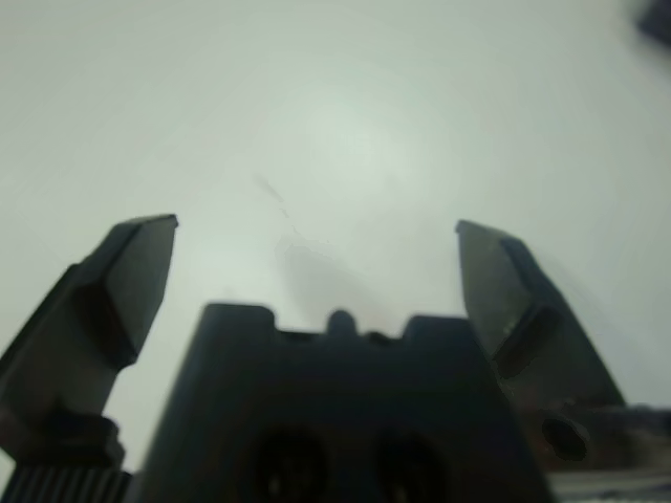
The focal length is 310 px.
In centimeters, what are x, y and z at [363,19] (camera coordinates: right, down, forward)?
(2.6, -13.1, 17.2)

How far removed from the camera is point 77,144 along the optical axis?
217 millimetres

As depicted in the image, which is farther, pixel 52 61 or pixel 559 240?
pixel 52 61

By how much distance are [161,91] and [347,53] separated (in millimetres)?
122

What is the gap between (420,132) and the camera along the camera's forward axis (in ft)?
0.526

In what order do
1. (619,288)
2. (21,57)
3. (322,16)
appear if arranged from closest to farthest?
(619,288)
(322,16)
(21,57)

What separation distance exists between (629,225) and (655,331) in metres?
0.046

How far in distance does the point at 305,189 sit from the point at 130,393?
17.3 centimetres

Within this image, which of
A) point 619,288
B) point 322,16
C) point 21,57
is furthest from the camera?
point 21,57

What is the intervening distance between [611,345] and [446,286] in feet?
0.224

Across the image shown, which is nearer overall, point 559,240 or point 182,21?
point 559,240

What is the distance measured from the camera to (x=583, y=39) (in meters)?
0.140

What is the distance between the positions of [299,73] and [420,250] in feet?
0.402

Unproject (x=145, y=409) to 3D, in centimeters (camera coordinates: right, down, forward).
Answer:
(-10.8, 9.8, 19.3)

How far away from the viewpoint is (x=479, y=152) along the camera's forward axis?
0.152m

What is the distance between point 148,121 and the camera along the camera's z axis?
0.665 feet

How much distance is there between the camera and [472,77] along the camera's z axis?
0.509 feet

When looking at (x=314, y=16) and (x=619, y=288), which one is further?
(x=314, y=16)

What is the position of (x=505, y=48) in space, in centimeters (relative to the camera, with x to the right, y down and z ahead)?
(9.3, -10.1, 15.1)

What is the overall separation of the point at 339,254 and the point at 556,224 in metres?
0.104

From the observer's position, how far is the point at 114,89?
0.213 metres

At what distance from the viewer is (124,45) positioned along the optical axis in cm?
21.5

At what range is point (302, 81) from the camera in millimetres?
177
